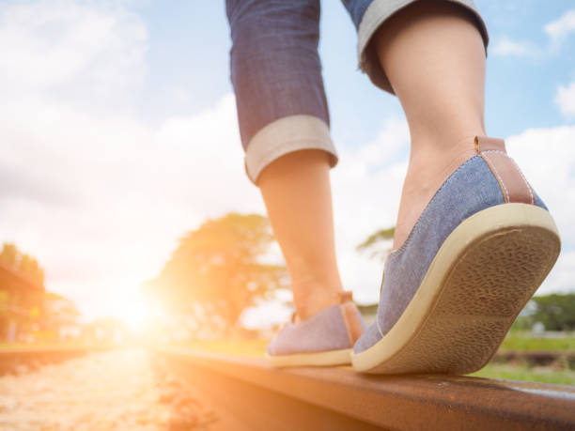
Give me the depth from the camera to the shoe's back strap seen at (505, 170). Along the camera's viewing axis, the shoe's back strap seen at (505, 170) is 14.6 inches out.
